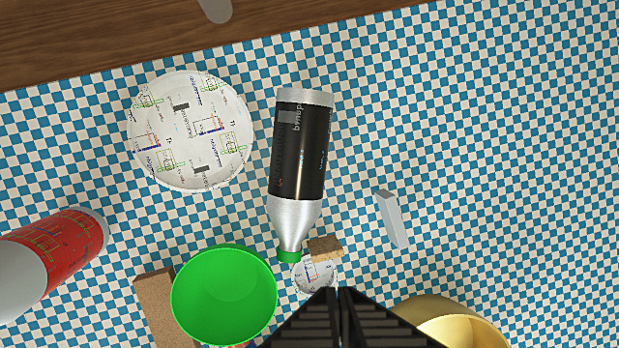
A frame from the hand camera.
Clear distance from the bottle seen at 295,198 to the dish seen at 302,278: 0.5 inches
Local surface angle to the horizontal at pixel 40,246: 90 deg
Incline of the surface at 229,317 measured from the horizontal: 58 deg
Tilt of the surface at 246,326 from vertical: 17 deg
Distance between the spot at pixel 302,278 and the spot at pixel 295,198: 5.4 inches
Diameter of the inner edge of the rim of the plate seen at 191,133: 5.3 inches
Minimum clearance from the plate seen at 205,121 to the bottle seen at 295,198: 1.0 inches
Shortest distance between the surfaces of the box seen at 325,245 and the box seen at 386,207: 2.6 inches
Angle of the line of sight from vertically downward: 11 deg
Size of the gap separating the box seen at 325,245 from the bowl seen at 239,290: 1.8 inches
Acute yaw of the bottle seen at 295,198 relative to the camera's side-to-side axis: 84 deg
